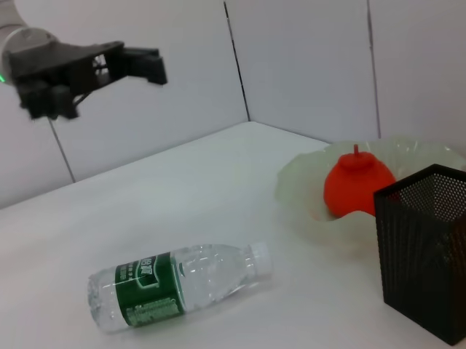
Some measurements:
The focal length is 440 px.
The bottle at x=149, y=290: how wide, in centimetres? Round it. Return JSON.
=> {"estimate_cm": 6}
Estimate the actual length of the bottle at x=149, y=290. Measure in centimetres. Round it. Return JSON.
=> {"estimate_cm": 17}
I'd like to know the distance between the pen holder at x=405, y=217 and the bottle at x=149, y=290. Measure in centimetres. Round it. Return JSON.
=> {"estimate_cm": 23}
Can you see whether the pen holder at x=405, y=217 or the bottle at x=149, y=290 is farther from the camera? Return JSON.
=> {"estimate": "bottle"}
